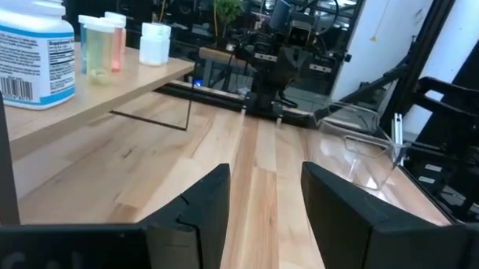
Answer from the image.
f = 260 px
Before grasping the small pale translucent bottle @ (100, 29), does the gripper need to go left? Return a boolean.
True
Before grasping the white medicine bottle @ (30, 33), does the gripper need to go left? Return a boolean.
True
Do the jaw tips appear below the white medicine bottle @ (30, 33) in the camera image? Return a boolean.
True.
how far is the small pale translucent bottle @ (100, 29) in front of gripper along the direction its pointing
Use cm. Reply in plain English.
Along the gripper's pointing direction, the small pale translucent bottle @ (100, 29) lies ahead of the fingertips by 20.7 centimetres.
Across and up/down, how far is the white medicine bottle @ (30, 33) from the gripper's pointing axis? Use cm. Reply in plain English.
The alignment correction needed for the white medicine bottle @ (30, 33) in gripper coordinates is 14.8 centimetres to the left and 5.9 centimetres up.
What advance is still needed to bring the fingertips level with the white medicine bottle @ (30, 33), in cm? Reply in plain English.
The gripper's remaining advance to be level with the white medicine bottle @ (30, 33) is 7.9 centimetres.
